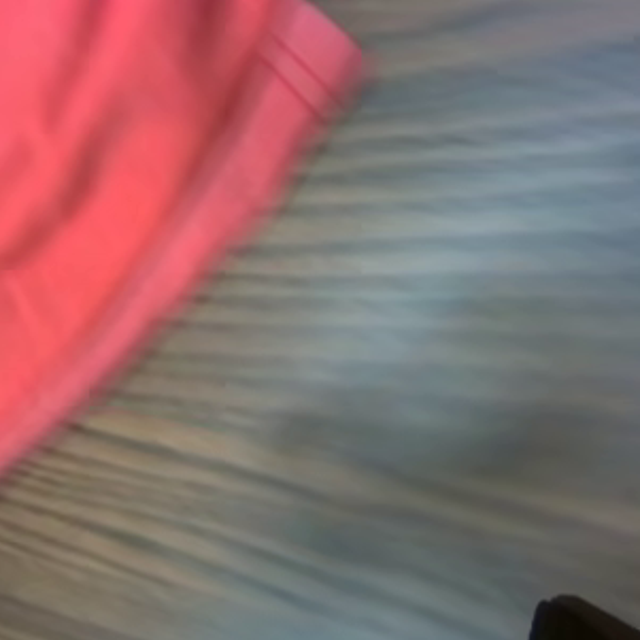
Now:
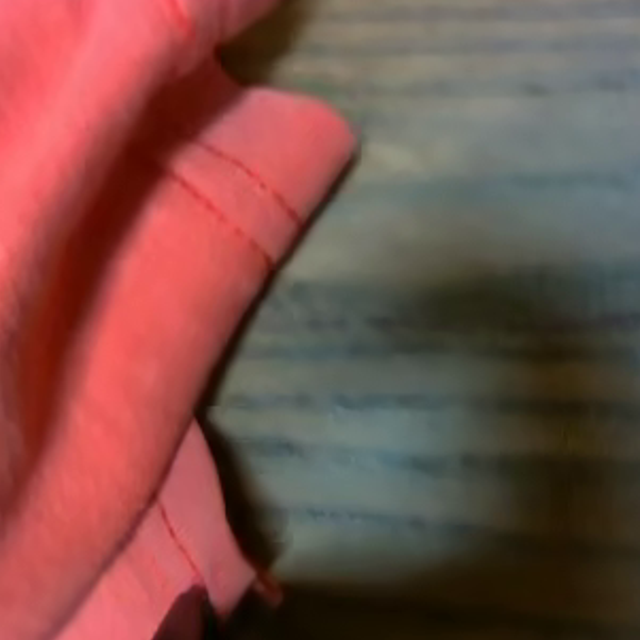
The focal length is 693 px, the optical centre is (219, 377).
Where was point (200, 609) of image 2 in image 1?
on the gripper
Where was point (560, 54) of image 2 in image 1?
out of view
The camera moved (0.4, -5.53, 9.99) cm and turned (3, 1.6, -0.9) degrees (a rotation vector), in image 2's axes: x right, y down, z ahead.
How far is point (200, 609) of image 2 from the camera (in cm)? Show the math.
In image 1: it moves with the camera, so can't triangulate
Depth ≈ 8.6 cm
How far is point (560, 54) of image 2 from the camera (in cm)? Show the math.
In image 1: out of view, so can't triangulate
Depth ≈ 8.3 cm
